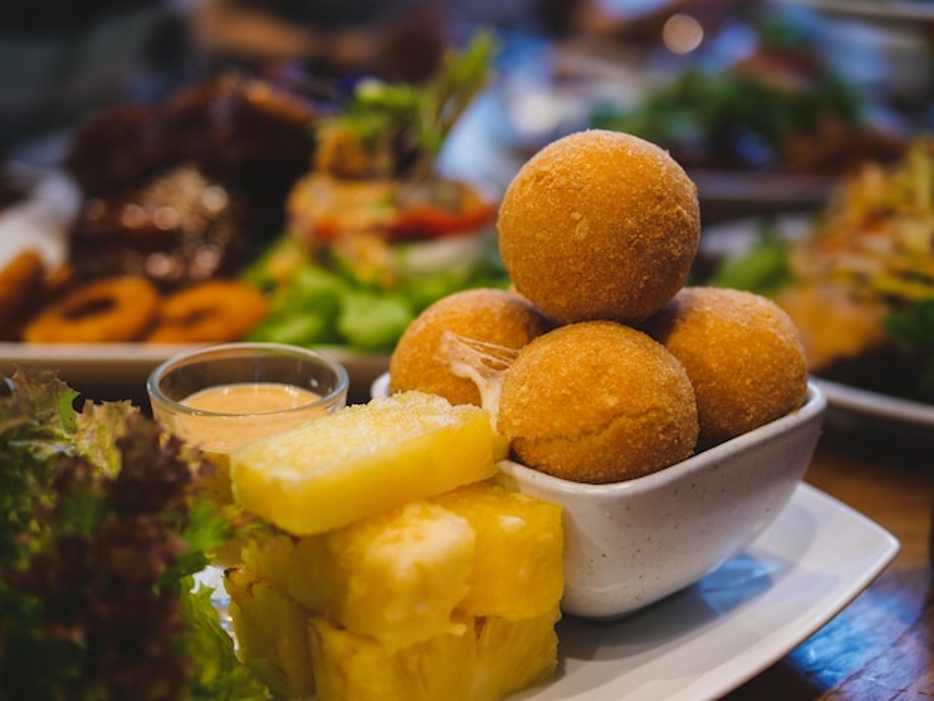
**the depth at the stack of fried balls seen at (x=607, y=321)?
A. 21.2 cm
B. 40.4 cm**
B.

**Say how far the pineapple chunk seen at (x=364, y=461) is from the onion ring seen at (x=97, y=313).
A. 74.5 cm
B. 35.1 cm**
B.

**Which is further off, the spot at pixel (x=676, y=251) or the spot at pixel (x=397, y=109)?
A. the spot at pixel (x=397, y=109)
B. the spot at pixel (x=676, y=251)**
A.

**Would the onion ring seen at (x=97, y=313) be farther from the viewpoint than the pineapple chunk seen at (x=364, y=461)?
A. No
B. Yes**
B.

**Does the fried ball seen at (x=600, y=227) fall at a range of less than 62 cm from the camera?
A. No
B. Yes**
B.

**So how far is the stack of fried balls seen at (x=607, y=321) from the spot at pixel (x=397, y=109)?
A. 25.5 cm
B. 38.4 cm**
B.

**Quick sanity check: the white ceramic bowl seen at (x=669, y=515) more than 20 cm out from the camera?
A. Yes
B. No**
A.

